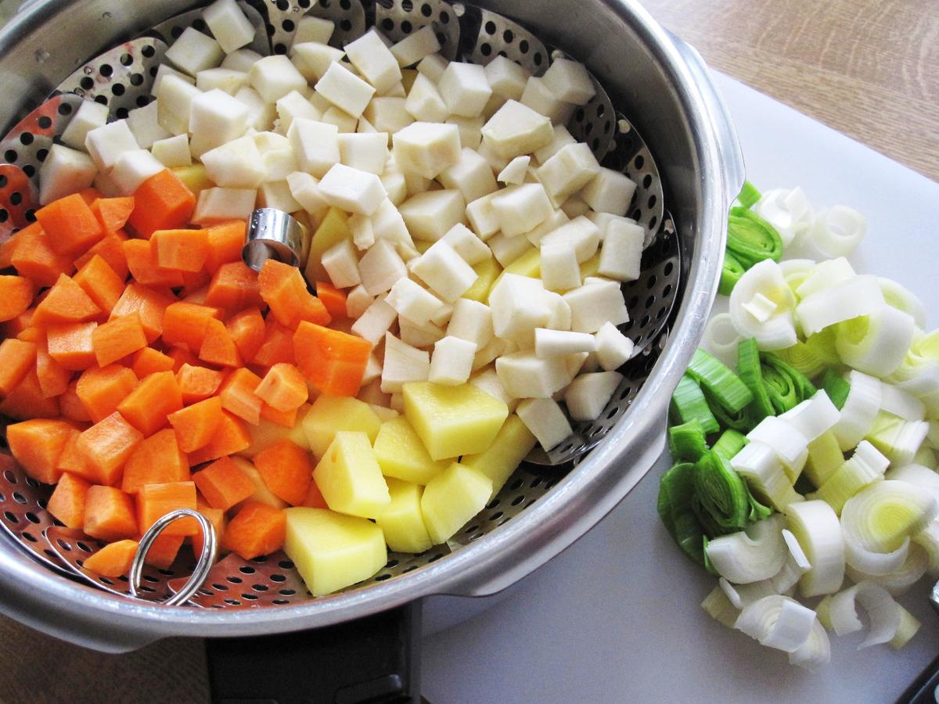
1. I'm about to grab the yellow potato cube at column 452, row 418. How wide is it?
3.0 cm.
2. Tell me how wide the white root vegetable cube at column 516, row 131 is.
2.3 cm.
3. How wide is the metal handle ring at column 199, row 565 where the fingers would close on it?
2.8 cm.
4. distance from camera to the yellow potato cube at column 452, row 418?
34.2 cm.
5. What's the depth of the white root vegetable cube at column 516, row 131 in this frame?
37.9 cm.
